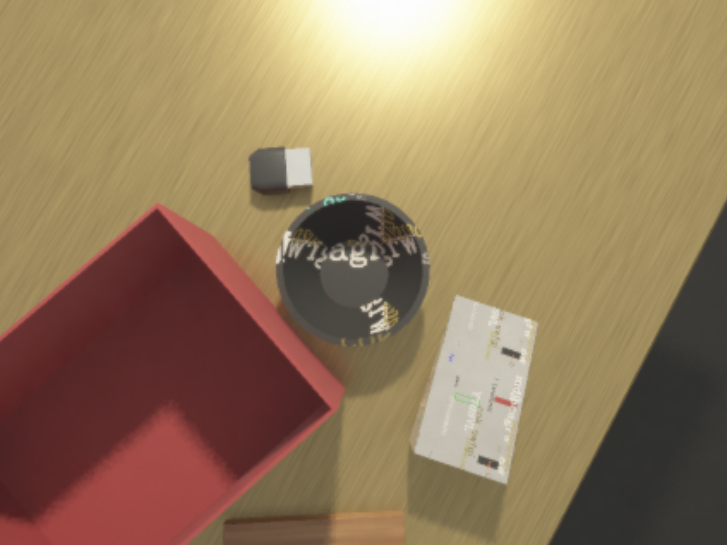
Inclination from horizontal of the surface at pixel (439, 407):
26 deg
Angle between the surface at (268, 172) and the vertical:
89 deg
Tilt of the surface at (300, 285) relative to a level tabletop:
60 deg
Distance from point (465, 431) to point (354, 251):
126 mm
